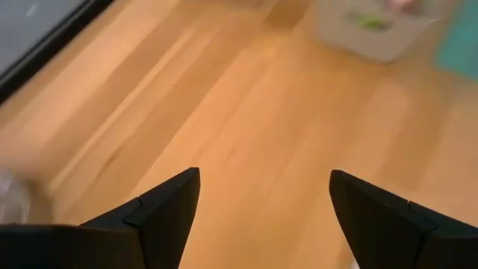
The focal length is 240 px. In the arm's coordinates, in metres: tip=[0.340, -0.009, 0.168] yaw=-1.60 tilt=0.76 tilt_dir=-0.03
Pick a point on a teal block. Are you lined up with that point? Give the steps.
Teal block: at (457, 59)
Going straight down, the gripper lands at: (251, 216)
Offset right in the image: about 0.271 m
Offset up in the image: about 0.189 m
Image right, in the arm's axes = (cos(yaw), sin(yaw)) = (cos(-1.60), sin(-1.60)) = (-0.029, -1.000)
Image up, in the arm's axes = (-sin(yaw), cos(yaw)) = (1.000, -0.029)
Move = offset right * image right + offset up * image up = 0.271 * (-0.029, -1.000) + 0.189 * (1.000, -0.029) = (0.181, -0.276) m
Goal = tip + move = (0.340, -0.009) + (0.181, -0.276) = (0.521, -0.285) m
Distance to move = sqrt(0.181^2 + (-0.276)^2) = 0.330 m
Lined up (within 0.02 m)? 0.330 >= 0.02, so no
